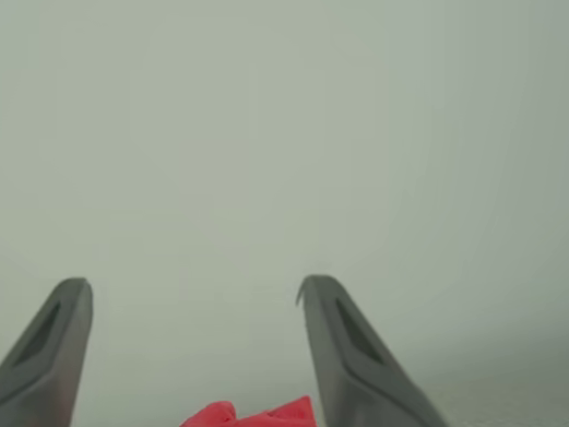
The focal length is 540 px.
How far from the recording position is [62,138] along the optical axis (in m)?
0.39

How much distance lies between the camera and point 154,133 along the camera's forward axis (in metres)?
0.41

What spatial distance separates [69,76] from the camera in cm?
37.8

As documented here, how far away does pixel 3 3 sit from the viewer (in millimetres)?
347

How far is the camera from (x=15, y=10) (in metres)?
0.35

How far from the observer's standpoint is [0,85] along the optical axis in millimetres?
366

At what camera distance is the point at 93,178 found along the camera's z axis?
1.342 ft
